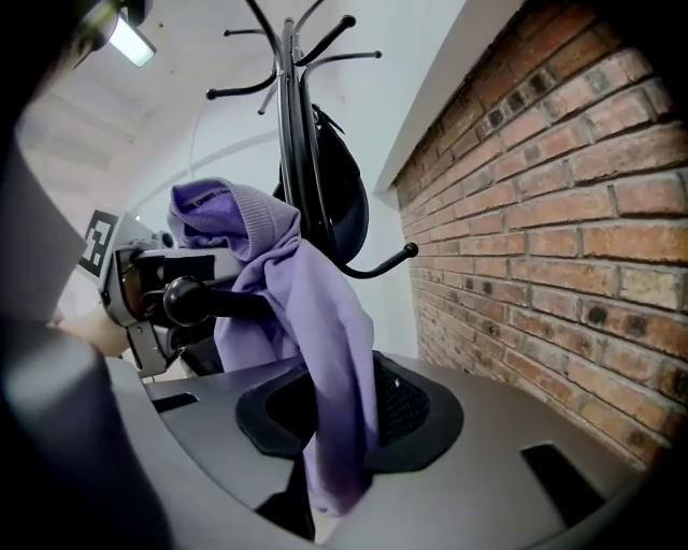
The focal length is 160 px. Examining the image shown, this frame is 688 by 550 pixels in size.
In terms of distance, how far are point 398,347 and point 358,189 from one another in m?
1.033

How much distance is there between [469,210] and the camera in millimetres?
390

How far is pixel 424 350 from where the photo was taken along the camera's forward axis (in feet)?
2.848

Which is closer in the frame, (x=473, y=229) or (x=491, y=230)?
(x=491, y=230)

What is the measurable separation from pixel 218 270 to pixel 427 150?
0.719 meters

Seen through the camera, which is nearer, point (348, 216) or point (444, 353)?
point (348, 216)

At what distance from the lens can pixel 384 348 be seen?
100.3cm

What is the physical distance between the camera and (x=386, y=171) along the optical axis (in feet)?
2.162

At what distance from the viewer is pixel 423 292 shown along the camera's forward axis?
0.794m

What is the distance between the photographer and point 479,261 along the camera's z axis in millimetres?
387

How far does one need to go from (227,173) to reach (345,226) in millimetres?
1422

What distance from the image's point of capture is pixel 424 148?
50.7cm

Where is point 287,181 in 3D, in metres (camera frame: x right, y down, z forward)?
(-0.069, -0.104, 0.163)

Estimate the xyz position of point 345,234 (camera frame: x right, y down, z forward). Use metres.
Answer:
(-0.005, -0.049, 0.203)

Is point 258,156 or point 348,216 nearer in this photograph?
point 348,216

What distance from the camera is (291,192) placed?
0.535ft

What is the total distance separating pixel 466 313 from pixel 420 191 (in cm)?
52.2

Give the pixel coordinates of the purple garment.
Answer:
(269, 280)
